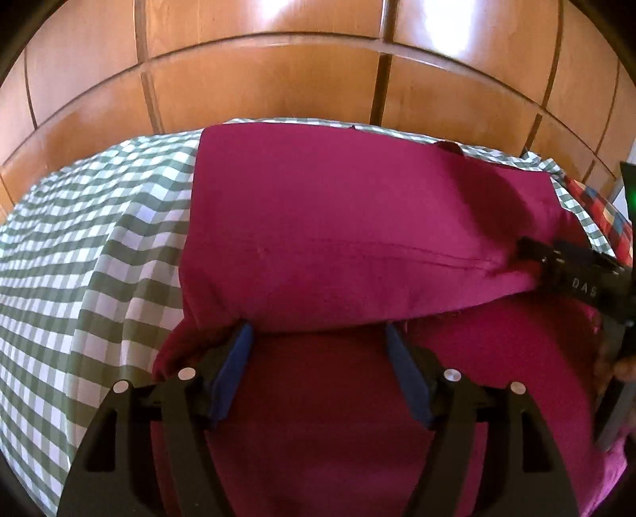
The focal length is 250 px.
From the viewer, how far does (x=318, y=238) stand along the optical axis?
0.119 metres

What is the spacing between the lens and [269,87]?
0.977 feet

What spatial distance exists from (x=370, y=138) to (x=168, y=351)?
0.186 meters

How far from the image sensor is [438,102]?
316mm

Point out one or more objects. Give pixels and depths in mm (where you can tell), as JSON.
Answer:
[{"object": "green-and-white checked sheet", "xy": [80, 247]}, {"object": "magenta garment", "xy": [358, 223], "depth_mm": 124}]

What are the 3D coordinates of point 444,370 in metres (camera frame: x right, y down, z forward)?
(0.045, 0.037, 0.073)

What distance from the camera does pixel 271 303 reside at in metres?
0.107

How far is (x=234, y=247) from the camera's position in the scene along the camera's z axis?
116mm

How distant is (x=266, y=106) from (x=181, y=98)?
0.487 ft

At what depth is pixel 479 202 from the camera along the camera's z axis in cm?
14.7

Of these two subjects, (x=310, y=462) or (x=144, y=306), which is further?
(x=144, y=306)

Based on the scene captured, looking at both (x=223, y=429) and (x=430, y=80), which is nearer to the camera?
(x=223, y=429)

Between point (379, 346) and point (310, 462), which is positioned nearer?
point (310, 462)

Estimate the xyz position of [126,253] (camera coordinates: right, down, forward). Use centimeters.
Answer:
(-13.7, -1.0, 13.7)

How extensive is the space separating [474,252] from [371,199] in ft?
0.229

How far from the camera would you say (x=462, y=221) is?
13.5 cm

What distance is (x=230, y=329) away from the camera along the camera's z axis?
103 mm

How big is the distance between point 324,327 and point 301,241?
42mm
